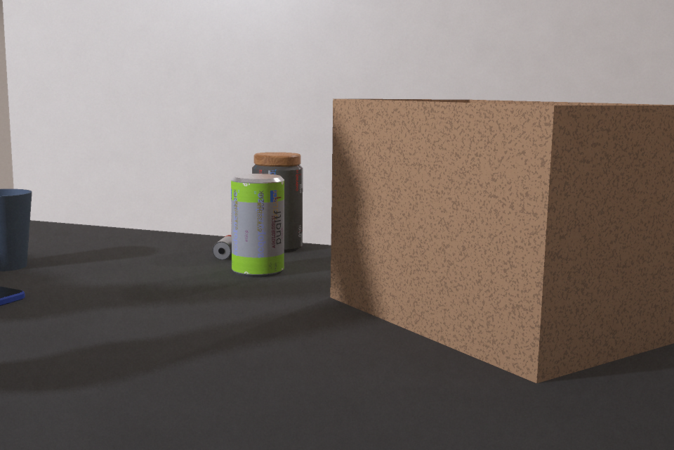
What's the range from the camera to the battery seen at (223, 248)?
1) 41 inches
2) 10 inches
3) 16 inches
4) 25 inches
=> 1
i need the depth for the point at (333, 261)
1) 33 inches
2) 20 inches
=> 1
The can seen at (258, 224) is how far from the camera?
1) 53 inches
2) 36 inches
=> 2
For this image, determine the depth of the point at (326, 260).
1) 22 inches
2) 41 inches
=> 2
